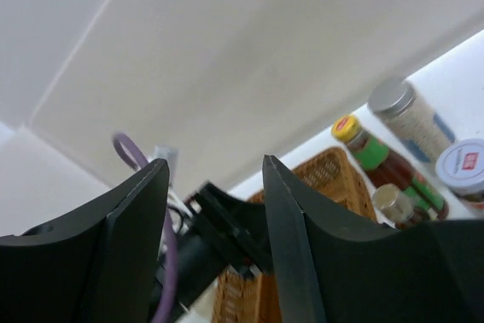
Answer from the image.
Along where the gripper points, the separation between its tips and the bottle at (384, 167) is 12.8 centimetres.
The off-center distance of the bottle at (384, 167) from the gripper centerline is 19.1 centimetres right.
